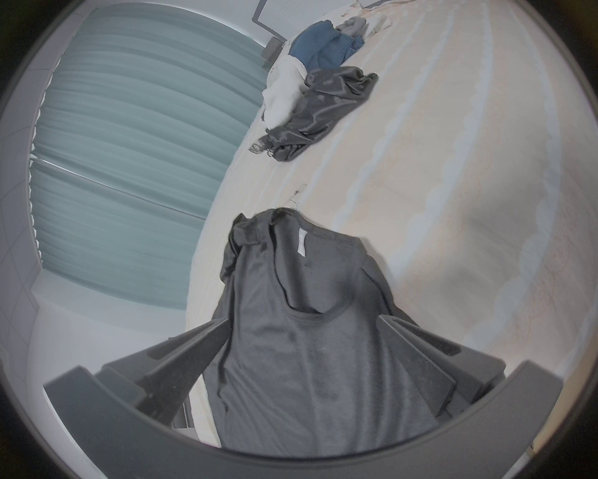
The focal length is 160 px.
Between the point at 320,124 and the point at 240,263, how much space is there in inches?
11.20

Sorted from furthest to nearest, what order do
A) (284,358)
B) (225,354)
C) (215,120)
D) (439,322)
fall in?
(215,120) > (225,354) > (284,358) > (439,322)

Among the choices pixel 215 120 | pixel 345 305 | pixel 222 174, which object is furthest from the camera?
pixel 222 174

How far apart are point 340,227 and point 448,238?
0.099 meters

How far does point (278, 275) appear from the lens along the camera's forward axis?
0.210 m

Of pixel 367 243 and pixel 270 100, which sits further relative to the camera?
pixel 270 100

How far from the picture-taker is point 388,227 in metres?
0.123

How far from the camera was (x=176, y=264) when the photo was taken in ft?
5.425

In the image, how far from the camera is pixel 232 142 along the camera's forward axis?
124.8 centimetres

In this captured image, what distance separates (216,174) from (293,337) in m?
1.570

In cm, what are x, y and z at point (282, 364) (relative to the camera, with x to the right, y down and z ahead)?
(-2.0, 14.9, 16.4)

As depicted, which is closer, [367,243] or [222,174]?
[367,243]

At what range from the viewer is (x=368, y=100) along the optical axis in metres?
0.171

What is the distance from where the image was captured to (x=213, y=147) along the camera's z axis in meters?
1.198

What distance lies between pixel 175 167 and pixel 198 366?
1640mm

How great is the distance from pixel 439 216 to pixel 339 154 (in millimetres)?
145

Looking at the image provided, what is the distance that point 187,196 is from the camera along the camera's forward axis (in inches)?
51.97

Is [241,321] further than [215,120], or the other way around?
[215,120]

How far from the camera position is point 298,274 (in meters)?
0.186

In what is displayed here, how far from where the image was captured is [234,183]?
2.176 feet

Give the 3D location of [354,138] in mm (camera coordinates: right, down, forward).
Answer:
(70, -125, 176)

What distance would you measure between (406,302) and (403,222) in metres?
0.061

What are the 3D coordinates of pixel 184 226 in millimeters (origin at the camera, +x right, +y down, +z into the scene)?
(-1174, -127, 1459)
